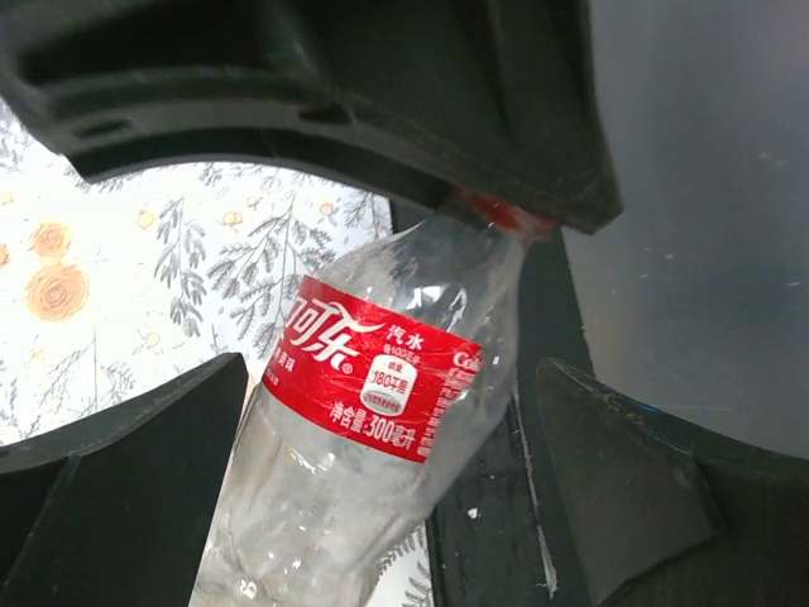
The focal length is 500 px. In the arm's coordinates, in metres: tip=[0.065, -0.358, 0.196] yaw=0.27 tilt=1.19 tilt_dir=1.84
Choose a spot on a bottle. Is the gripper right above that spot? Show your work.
Bottle: at (392, 372)
Spot straight below the gripper: (390, 368)
Gap right in the picture ≈ 0.000 m
Gap up in the picture ≈ -0.008 m
Picture right, in the arm's axes = (cos(yaw), sin(yaw)) = (cos(0.27), sin(0.27)) = (0.964, 0.267)
Picture up, in the arm's axes = (-sin(yaw), cos(yaw)) = (-0.267, 0.964)
Move = gap right * picture right + gap up * picture up = 0.000 * (0.964, 0.267) + (-0.008) * (-0.267, 0.964) = (0.002, -0.008) m
Target = tip + move = (0.065, -0.358) + (0.002, -0.008) = (0.067, -0.366) m
Length of the move = sqrt(0.002^2 + (-0.008)^2) = 0.008 m
Lined up (within 0.02 m)? 0.008 < 0.02, so yes
